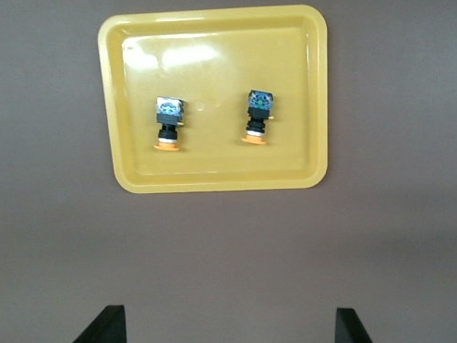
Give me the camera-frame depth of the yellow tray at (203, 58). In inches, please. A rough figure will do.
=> 21 inches
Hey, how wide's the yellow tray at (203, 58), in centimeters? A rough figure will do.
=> 33 centimeters
